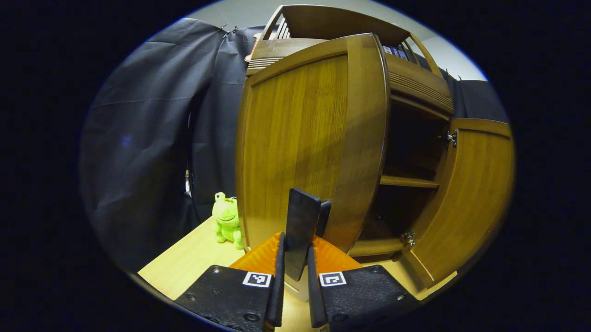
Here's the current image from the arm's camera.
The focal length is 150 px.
How far off is the spot at pixel (x=393, y=87) from whoever took this picture?
13.0cm

Of the two, the spot at pixel (x=366, y=111) and the spot at pixel (x=271, y=224), which one is farther back?
the spot at pixel (x=271, y=224)

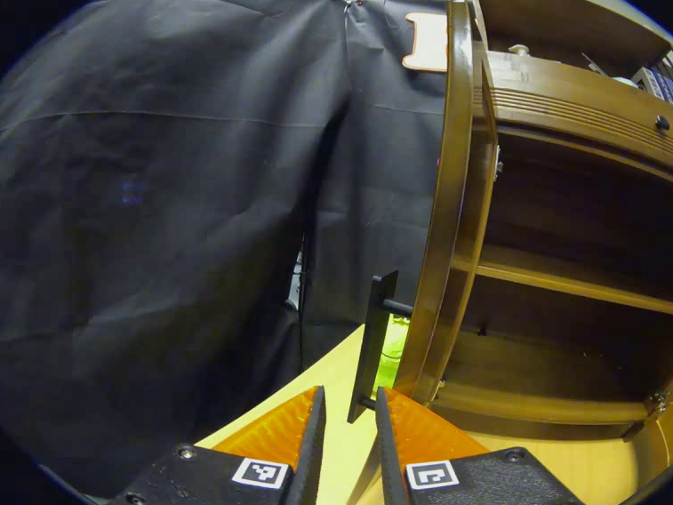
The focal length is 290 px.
How far off is the spot at pixel (x=441, y=94) from whoever took this picture?
33.1cm

Of the two, the spot at pixel (x=440, y=68) and the spot at pixel (x=300, y=419), which one is farther back?
the spot at pixel (x=440, y=68)

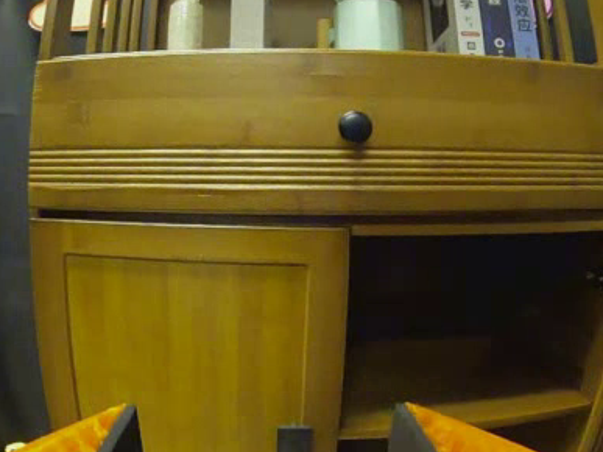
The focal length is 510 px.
How far off is the spot at pixel (x=376, y=223) from whoever took this picture?
38.0cm

Of the two, the spot at pixel (x=505, y=418) and the spot at pixel (x=547, y=253), which one is farther back?
the spot at pixel (x=547, y=253)

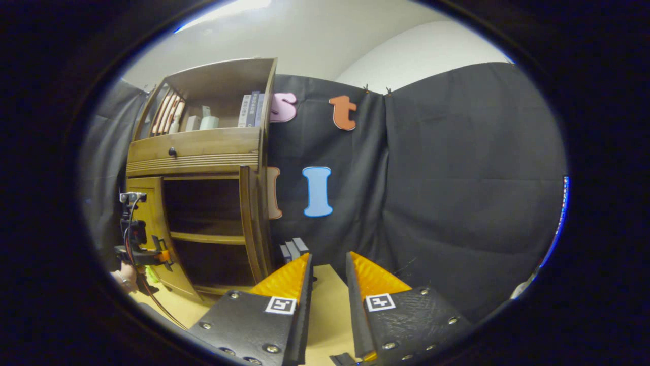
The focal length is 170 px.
How far off is the spot at pixel (x=301, y=108) from whoever took this picture?
88.1cm

Of the two, the spot at pixel (x=438, y=255) and the spot at pixel (x=237, y=113), which one is farther back?
the spot at pixel (x=237, y=113)

